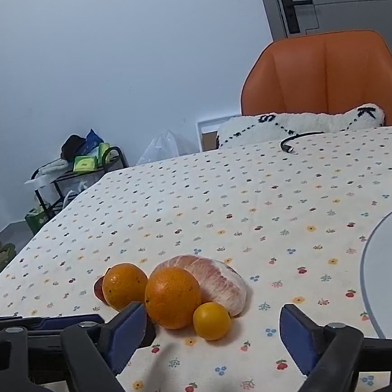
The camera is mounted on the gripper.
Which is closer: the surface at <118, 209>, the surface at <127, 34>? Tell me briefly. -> Pretty sure it's the surface at <118, 209>.
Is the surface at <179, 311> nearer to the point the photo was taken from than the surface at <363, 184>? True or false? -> True.
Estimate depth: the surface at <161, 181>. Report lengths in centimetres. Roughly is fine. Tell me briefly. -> About 52 cm from the camera.
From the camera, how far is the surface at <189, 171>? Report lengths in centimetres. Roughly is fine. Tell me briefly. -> Approximately 52 cm.
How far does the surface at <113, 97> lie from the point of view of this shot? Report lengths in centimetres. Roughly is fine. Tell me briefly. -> Maybe 189 cm.
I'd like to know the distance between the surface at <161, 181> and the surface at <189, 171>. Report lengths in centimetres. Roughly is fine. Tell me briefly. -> About 5 cm apart.
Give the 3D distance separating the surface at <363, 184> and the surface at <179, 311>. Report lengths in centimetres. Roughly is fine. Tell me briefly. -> Somewhere around 24 cm.
